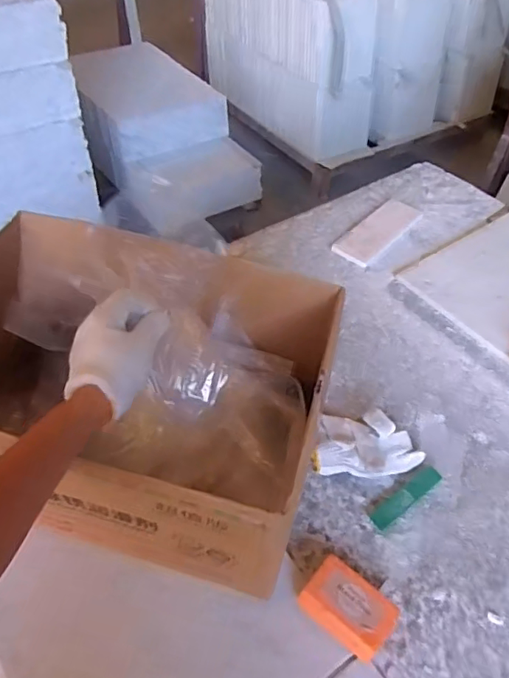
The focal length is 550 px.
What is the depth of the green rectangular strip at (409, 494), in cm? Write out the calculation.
Edge pixels: (372, 523), (435, 469)
Physical size ≈ 10.5 cm
Size in the image = √((435 - 372)² + (523 - 469)²) = 83 px
Depth = focal length × physical size / size in the image = 550 × 10.5 / 83 = 69.6 cm
